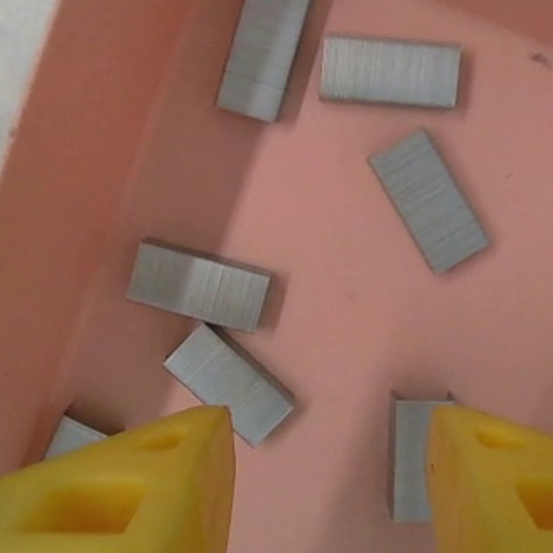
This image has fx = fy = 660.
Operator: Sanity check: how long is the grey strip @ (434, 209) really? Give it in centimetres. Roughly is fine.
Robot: 3 cm
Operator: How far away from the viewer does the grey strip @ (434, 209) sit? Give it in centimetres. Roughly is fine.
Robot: 13 cm
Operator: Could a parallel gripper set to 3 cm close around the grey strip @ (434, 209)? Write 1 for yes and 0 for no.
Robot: 1
